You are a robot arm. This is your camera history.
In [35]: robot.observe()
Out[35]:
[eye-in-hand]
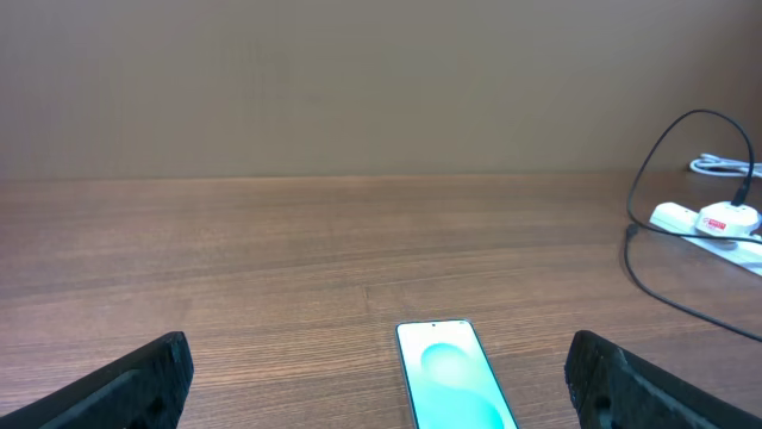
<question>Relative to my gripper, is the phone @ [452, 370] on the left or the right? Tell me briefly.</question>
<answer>From what I can see, right.</answer>
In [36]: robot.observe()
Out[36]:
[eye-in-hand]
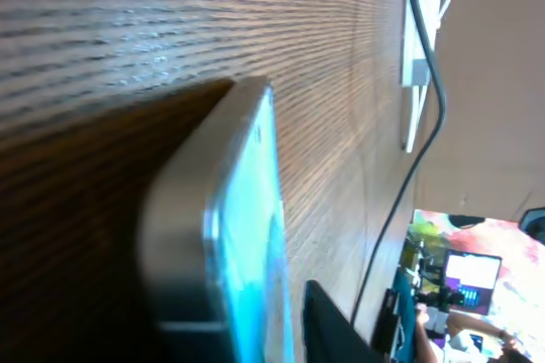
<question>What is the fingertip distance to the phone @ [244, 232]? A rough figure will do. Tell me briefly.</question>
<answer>5cm in a straight line.</answer>
